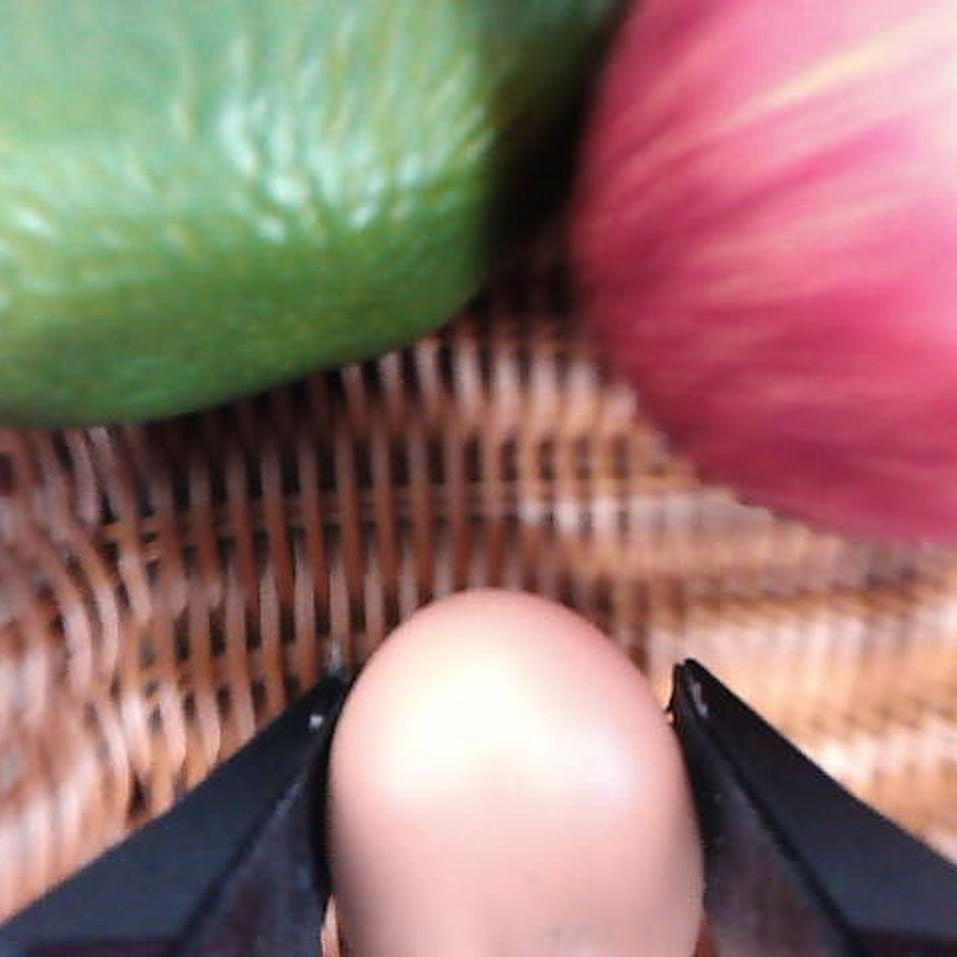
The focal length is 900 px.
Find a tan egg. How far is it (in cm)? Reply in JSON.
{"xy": [511, 816], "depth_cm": 9.5}
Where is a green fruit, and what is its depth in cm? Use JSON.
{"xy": [144, 208], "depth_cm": 7.5}
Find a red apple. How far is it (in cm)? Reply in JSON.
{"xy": [852, 230], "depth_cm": 6.0}
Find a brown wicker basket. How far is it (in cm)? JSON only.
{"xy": [94, 603], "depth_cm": 13.1}
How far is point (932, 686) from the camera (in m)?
0.140
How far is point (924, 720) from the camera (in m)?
0.141
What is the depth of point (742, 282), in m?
0.066
